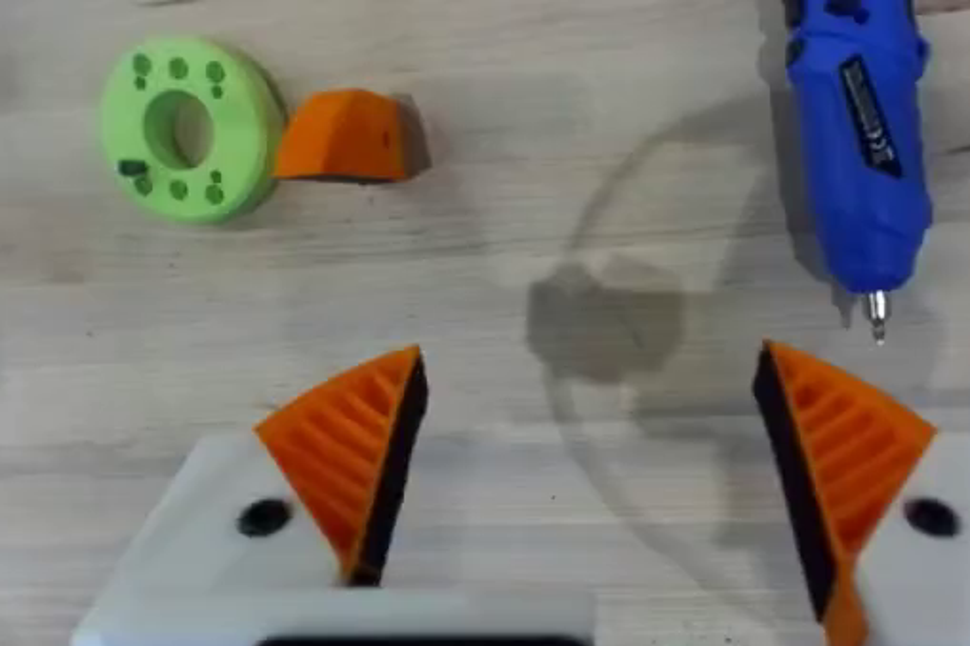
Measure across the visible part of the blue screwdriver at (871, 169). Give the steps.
Real span: about 4.4 cm
Endpoints: (808, 173), (922, 167)
Apparent span = sqrt((922 - 808)^2 + (173 - 167)^2) = 114 px
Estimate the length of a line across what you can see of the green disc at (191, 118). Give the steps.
Real span: about 8.6 cm
Endpoints: (173, 217), (206, 41)
Apparent span = sqrt((206 - 173)^2 + (217 - 41)^2) = 179 px
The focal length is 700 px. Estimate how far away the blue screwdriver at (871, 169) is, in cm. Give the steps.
Distance from the camera = focal length * real span / apparent span = 700 * 4.4 / 114 = 27.0 cm
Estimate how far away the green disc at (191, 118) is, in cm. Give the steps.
Distance from the camera = focal length * real span / apparent span = 700 * 8.6 / 179 = 33.6 cm
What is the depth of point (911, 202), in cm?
28.0
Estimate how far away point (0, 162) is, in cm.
37.8
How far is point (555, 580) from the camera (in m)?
0.38
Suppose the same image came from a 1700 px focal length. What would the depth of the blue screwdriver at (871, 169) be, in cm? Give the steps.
Distance from the camera = focal length * real span / apparent span = 1700 * 4.4 / 114 = 65.6 cm
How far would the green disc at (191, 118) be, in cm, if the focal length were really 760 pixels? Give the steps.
Distance from the camera = focal length * real span / apparent span = 760 * 8.6 / 179 = 36.5 cm
